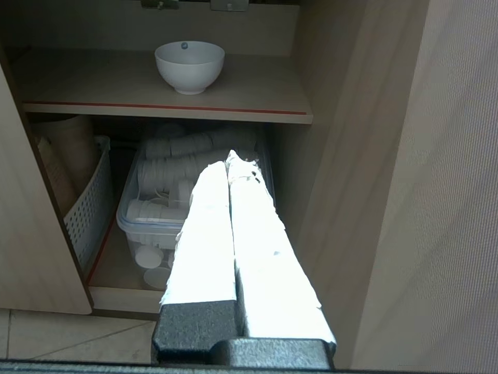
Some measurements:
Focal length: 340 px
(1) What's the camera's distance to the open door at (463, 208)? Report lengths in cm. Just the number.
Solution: 21.0
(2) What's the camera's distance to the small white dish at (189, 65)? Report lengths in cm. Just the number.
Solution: 51.6
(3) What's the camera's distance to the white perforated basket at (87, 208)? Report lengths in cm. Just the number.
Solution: 75.8
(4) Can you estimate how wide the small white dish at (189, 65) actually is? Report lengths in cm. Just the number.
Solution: 10.8
